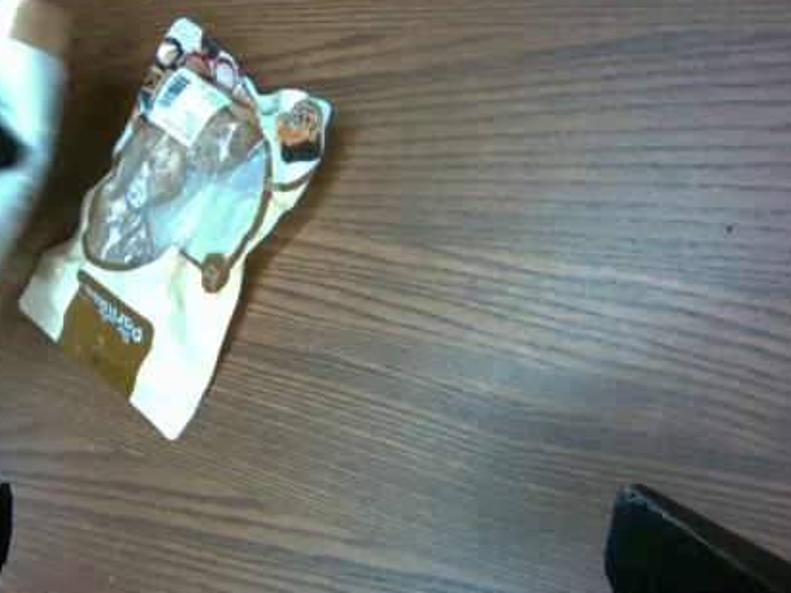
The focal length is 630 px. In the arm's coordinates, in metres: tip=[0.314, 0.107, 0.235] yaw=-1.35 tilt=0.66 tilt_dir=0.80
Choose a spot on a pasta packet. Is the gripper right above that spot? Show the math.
Pasta packet: pixel (131, 292)
Where the gripper would land: (492, 405)
Offset right in the image ≈ -0.219 m
Offset up in the image ≈ 0.065 m
Image right, in the arm's axes = (cos(yaw), sin(yaw)) = (cos(-1.35), sin(-1.35)) = (0.219, -0.976)
Image up, in the arm's axes = (-sin(yaw), cos(yaw)) = (0.976, 0.219)
Move = offset right × image right + offset up × image up = -0.219 × (0.219, -0.976) + 0.065 × (0.976, 0.219) = (0.015, 0.228) m
Goal = tip + move = (0.314, 0.107) + (0.015, 0.228) = (0.329, 0.335) m
Length of the move = √(0.015² + 0.228²) = 0.228 m
Lined up (within 0.02 m)? 0.228 ≥ 0.02, so no
